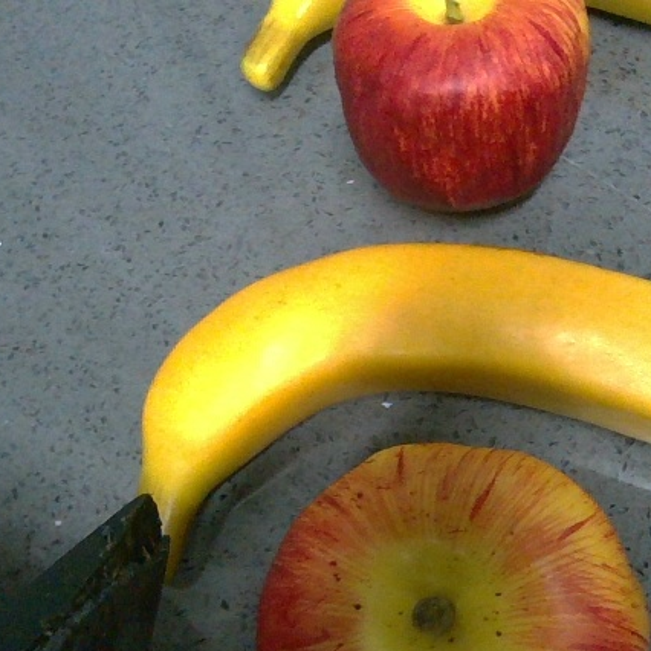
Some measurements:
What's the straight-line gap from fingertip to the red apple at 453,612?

1.9 cm

